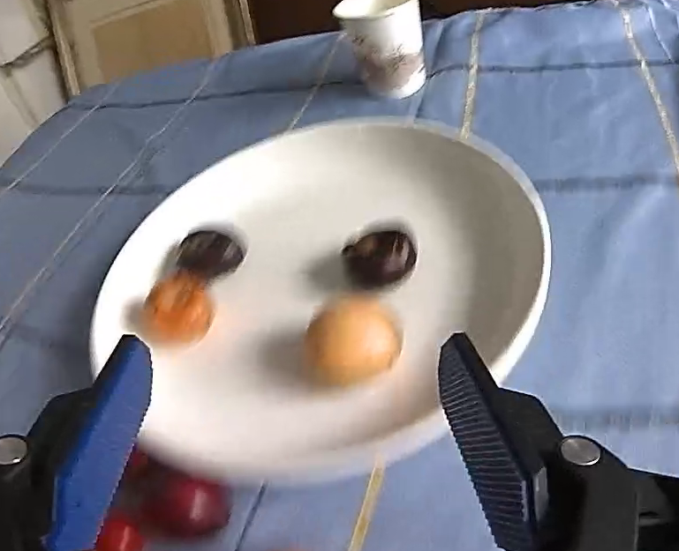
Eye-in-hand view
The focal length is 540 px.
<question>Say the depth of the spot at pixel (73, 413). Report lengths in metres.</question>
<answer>0.086 m.</answer>
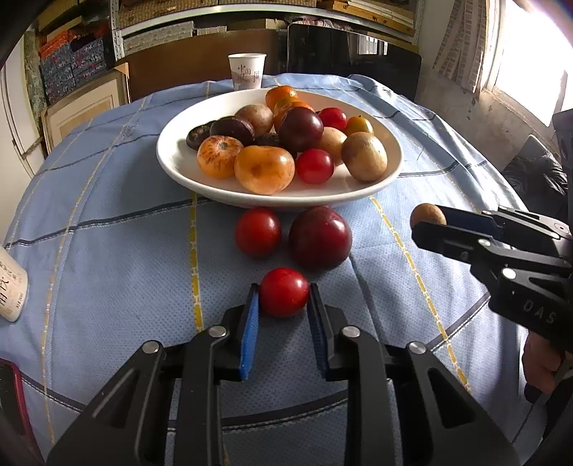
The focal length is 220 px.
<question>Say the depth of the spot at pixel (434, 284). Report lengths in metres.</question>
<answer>0.142 m.</answer>
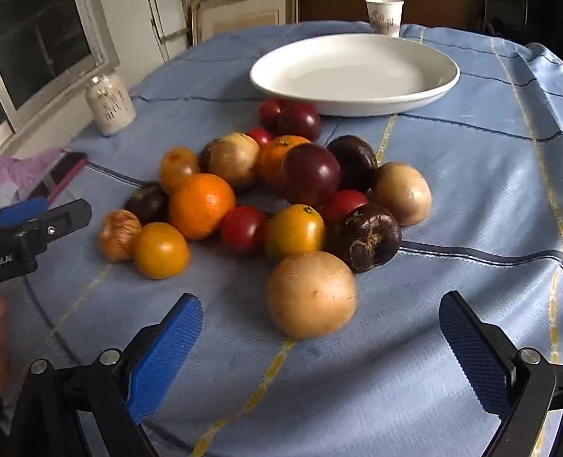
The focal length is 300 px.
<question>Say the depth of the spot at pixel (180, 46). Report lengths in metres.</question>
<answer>1.416 m.</answer>
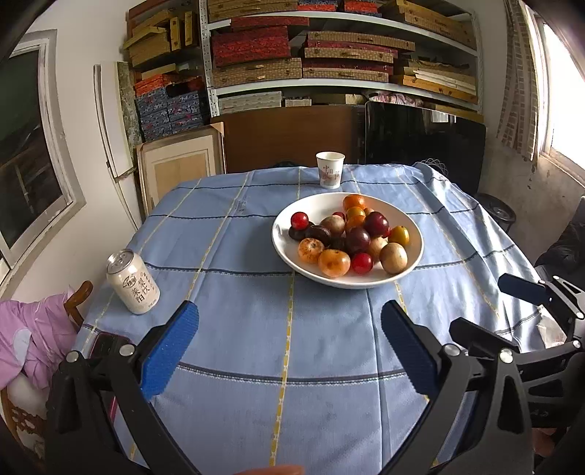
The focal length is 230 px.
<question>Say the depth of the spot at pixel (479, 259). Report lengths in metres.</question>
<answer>0.301 m.</answer>
